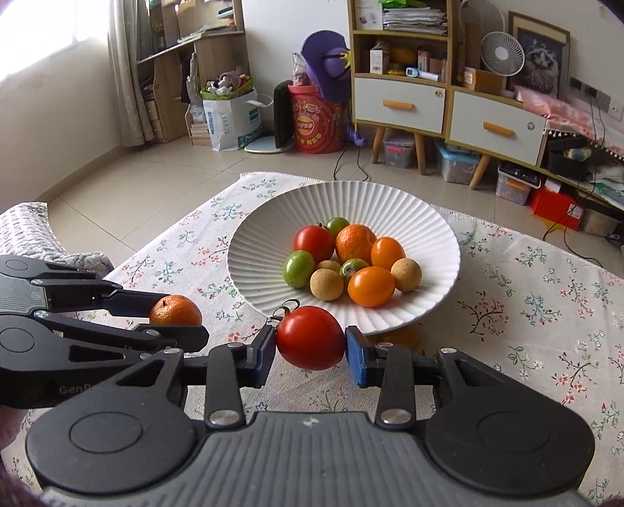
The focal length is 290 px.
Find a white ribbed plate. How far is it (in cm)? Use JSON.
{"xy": [261, 243], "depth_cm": 28.0}
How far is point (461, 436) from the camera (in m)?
0.04
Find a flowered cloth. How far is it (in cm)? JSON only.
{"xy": [536, 312], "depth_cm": 21.9}
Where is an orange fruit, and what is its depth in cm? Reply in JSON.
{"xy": [176, 310], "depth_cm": 16.7}
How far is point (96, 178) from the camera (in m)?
1.53
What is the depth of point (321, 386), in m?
0.20
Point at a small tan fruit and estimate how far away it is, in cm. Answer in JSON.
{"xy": [406, 272], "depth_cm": 20.9}
